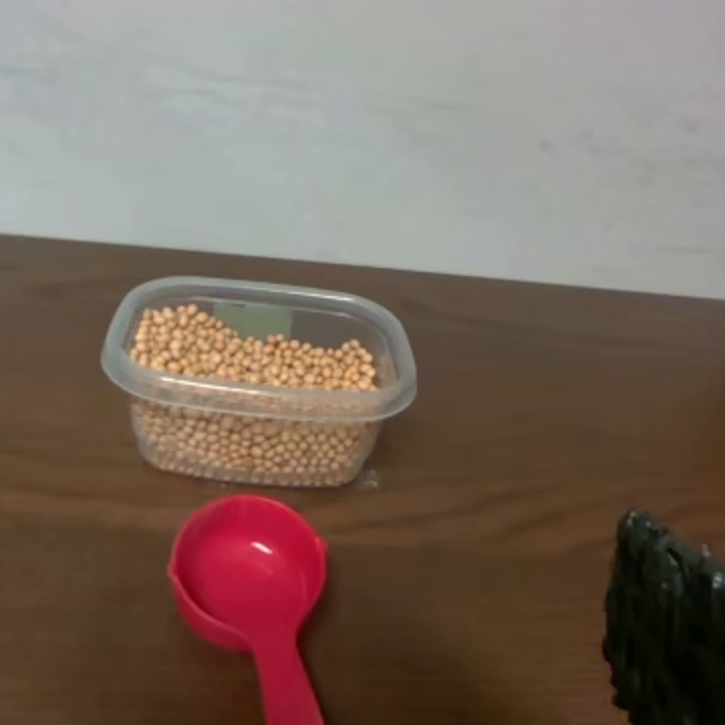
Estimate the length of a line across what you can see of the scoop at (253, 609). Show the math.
True size: about 5.3 cm
Edges: (180, 609), (313, 609)
Size in the image = 313 - 180 = 133 px
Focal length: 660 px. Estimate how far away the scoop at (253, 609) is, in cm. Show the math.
Distance = focal length * true size / size in the image = 660 * 5.3 / 133 = 26.3 cm
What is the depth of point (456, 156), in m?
0.587
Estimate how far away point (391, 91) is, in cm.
55.5
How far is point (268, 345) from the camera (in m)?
0.390
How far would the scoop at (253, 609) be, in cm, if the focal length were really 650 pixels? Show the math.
Distance = focal length * true size / size in the image = 650 * 5.3 / 133 = 25.9 cm
